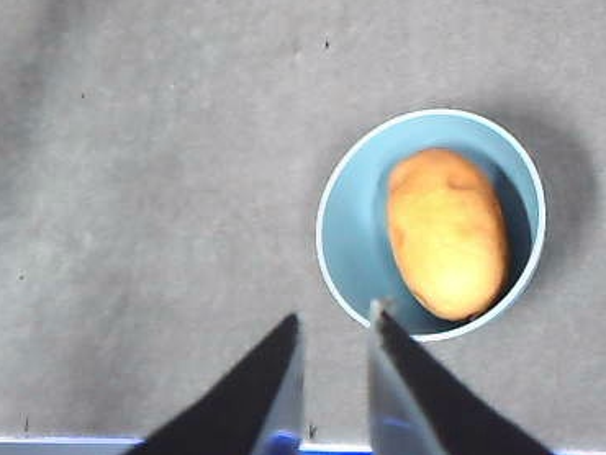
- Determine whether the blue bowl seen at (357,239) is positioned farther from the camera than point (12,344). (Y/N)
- N
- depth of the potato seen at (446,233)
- 35.2 centimeters
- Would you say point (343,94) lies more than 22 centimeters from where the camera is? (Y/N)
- Y
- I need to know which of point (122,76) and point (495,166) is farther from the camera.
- point (122,76)
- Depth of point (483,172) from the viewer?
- 38.3 centimeters
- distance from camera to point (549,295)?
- 38.3 centimeters
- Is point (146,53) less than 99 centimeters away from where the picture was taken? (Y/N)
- Y
